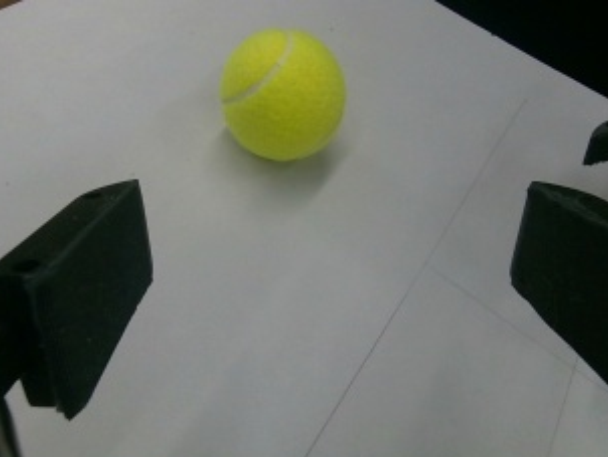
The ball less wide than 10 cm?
Yes
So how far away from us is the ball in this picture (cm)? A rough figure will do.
20 cm
